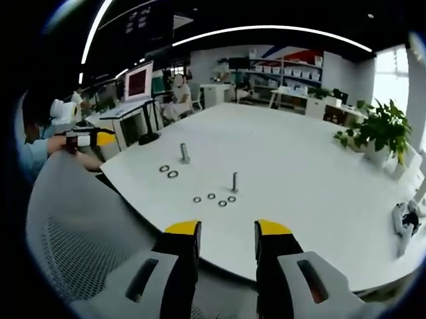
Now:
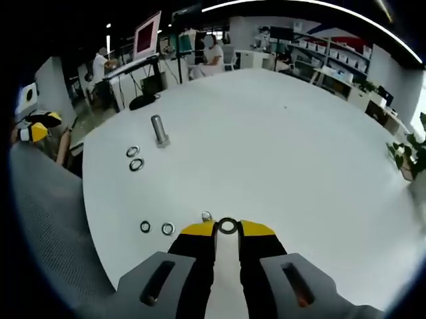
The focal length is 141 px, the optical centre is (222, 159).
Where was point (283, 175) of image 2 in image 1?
[260, 164]
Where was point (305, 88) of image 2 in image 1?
[264, 113]
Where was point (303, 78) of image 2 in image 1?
[263, 101]
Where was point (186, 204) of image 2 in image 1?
[217, 184]
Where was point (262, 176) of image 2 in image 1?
[249, 166]
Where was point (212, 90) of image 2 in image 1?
[199, 127]
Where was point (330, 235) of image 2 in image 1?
[295, 183]
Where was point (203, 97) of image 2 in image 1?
[196, 132]
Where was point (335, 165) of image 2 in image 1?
[289, 155]
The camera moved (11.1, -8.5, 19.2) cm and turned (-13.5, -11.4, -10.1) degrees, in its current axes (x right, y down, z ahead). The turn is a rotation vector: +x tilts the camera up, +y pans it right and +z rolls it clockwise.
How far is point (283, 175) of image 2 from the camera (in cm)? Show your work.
In image 1: (260, 164)
Lens distortion: too large to triangulate
Depth by eye: about 22.7 cm
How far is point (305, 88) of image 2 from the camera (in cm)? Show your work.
In image 1: (264, 113)
Lens distortion: too large to triangulate
Depth by eye: about 61.1 cm
